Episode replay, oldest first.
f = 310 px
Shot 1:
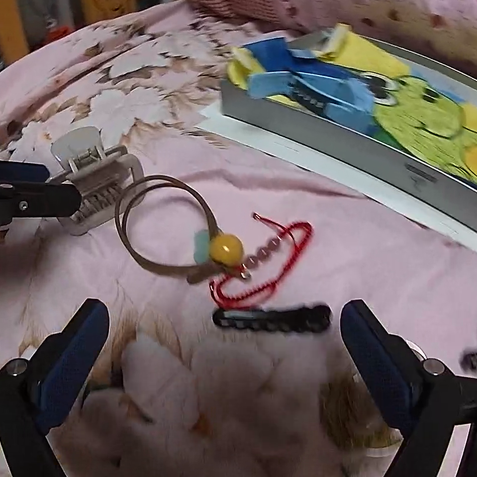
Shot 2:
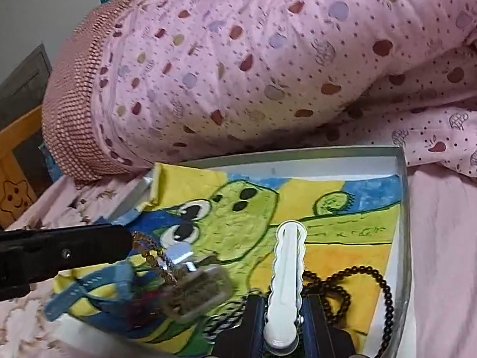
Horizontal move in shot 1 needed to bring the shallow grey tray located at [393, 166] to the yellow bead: left.
